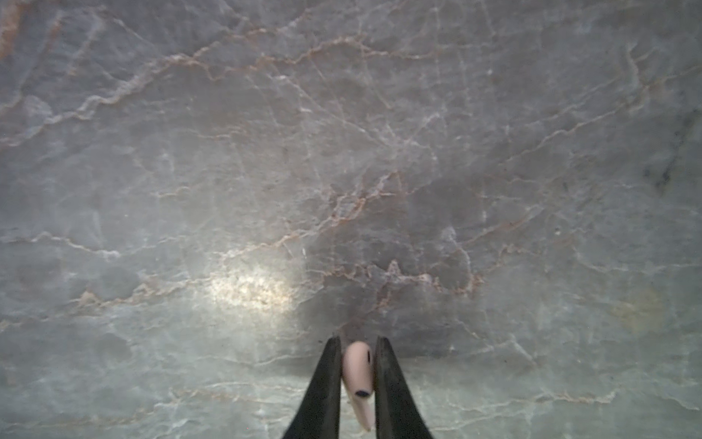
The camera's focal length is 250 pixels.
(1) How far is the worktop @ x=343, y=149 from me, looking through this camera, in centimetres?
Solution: It's 9.3 cm away.
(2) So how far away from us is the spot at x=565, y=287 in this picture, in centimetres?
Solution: Looks like 10.1 cm.
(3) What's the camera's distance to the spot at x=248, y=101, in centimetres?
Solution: That's 9.1 cm.
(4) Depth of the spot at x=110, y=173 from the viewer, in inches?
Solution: The depth is 3.8 in.
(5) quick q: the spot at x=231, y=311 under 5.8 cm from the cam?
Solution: No.
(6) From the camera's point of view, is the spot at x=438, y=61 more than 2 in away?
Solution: Yes.
